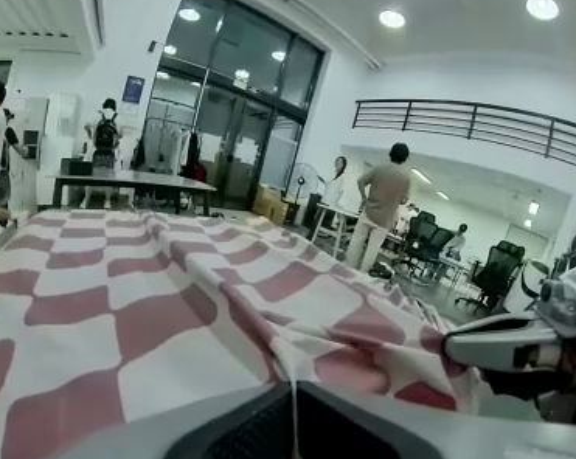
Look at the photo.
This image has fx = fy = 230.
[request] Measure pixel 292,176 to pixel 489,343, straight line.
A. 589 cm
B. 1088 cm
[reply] A
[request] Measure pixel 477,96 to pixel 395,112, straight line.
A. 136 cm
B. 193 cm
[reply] B
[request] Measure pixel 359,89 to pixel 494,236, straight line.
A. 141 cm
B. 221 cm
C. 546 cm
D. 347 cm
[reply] C
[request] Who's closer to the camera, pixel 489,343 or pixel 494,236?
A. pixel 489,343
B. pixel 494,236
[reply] A
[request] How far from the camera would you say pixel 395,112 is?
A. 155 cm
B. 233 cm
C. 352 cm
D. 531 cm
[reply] D
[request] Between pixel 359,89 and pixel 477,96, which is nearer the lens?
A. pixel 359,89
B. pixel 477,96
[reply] B
